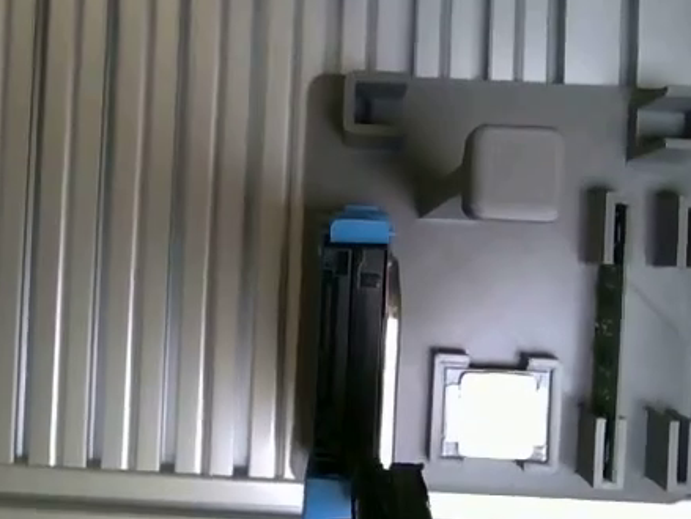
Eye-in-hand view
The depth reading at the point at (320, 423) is 0.176 metres.
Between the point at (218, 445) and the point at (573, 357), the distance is 0.192 metres.
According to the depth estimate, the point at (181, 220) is 0.330 metres from the camera.
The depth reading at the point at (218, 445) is 0.331 metres.
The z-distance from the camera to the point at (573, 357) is 0.319 metres.
